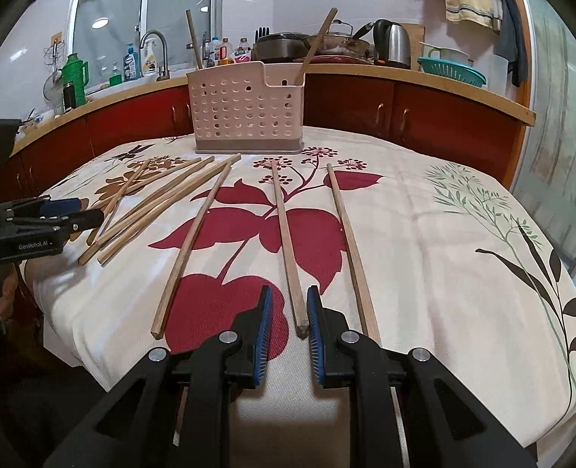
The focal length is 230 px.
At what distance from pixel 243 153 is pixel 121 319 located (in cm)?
29.7

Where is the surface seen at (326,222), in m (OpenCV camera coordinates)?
(0.032, -0.009, 0.191)

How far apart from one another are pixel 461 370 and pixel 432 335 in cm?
2.9

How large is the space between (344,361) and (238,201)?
0.599 ft

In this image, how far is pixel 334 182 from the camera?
24.3 centimetres

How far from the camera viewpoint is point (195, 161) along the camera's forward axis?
0.327 meters

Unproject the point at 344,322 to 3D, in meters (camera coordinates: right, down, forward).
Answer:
(0.024, 0.037, 0.090)

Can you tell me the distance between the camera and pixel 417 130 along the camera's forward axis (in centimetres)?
54.1

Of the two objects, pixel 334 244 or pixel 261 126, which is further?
pixel 261 126

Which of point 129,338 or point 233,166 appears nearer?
point 129,338

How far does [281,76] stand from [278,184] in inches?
8.26

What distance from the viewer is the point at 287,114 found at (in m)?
0.305

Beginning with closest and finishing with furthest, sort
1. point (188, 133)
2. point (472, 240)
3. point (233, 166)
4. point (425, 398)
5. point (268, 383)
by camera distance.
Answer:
point (425, 398) → point (268, 383) → point (472, 240) → point (233, 166) → point (188, 133)

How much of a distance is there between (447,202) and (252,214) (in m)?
0.223

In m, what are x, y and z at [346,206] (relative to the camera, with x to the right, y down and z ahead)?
(0.055, -0.026, 0.214)

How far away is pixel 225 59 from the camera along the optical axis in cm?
108.7

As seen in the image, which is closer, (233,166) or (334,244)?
(334,244)

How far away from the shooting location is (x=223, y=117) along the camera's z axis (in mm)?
316

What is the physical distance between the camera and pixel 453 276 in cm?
13.8

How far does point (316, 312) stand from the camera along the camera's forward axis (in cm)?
9.7

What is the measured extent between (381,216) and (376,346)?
151 mm

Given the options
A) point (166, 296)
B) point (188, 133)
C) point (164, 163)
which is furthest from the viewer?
point (188, 133)

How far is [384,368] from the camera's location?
0.060 m
